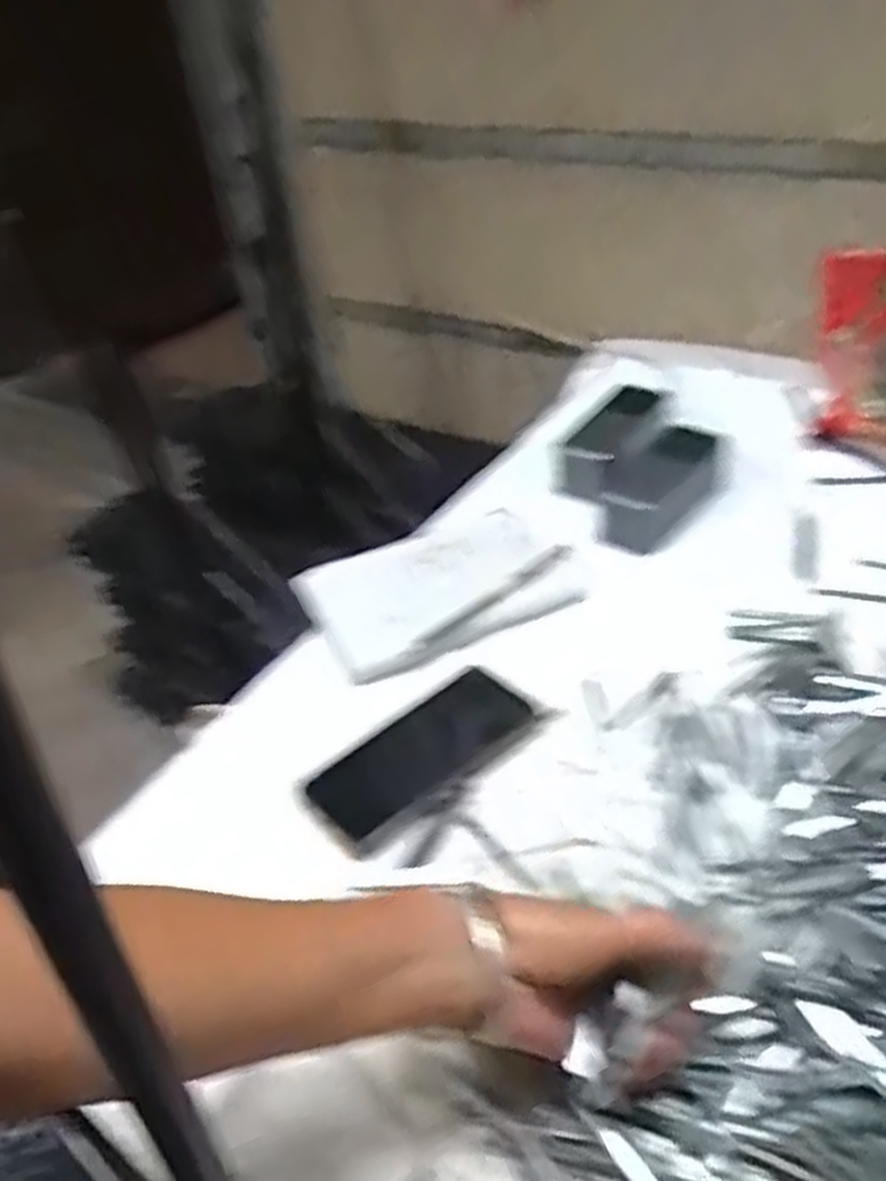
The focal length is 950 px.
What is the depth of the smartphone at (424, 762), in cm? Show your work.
Edges: (327, 827), (516, 691)
True span across the view ≈ 15.2 cm
Apparent span = √((516 - 327)² + (827 - 691)²) = 233 px
Depth = focal length × true span / apparent span = 950 × 15.2 / 233 = 62.0 cm
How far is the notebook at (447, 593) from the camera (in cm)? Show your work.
Edges: (320, 632), (572, 548)
True span across the view ≈ 20.7 cm
Apparent span = √((572 - 320)² + (632 - 548)²) = 266 px
Depth = focal length × true span / apparent span = 950 × 20.7 / 266 = 73.9 cm
